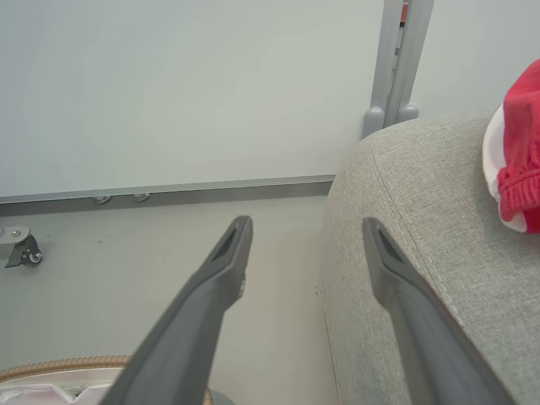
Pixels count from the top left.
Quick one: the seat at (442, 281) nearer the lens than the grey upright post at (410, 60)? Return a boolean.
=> True
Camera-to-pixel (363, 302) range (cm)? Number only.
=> 19.8
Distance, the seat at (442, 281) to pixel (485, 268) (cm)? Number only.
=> 2.4
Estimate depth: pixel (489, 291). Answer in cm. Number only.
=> 13.4
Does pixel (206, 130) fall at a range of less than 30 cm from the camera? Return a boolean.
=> False
